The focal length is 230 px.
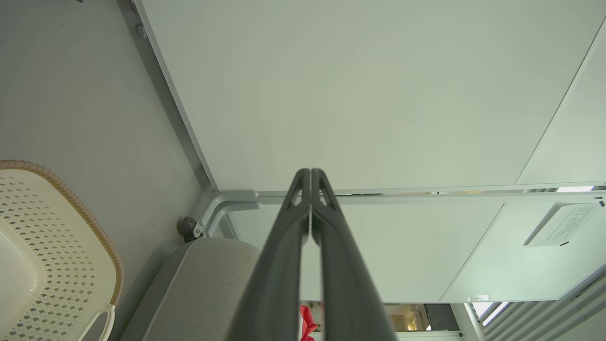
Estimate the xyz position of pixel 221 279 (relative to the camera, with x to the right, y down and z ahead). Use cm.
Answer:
(-21.1, 30.0, 58.9)

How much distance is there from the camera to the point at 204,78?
25.74 inches

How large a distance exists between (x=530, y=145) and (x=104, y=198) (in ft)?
4.007

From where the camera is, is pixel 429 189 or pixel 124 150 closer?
pixel 124 150

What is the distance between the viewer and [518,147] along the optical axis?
0.727m

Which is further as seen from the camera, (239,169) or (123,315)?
(239,169)

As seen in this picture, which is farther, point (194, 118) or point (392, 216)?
point (392, 216)

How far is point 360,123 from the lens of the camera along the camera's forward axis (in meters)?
0.718

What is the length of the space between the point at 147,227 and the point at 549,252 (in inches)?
67.68

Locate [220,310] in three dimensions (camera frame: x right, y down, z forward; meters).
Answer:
(-0.194, 0.343, 0.527)

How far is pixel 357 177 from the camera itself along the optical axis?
0.855 meters

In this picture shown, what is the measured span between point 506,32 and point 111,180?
39.92 inches

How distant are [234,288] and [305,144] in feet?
1.532

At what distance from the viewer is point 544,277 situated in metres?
1.208

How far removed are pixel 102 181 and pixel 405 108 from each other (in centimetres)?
80.6

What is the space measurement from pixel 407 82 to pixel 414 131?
0.166 metres

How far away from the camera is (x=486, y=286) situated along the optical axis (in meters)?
1.290

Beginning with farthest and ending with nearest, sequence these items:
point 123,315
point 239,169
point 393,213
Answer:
point 393,213
point 239,169
point 123,315

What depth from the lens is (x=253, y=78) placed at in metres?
0.649

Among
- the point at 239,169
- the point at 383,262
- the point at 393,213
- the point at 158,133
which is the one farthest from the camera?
the point at 383,262

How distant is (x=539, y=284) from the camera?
125.3cm

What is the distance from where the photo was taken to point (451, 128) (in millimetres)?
702

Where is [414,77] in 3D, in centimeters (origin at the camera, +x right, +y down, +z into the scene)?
(29.5, -22.9, 61.8)
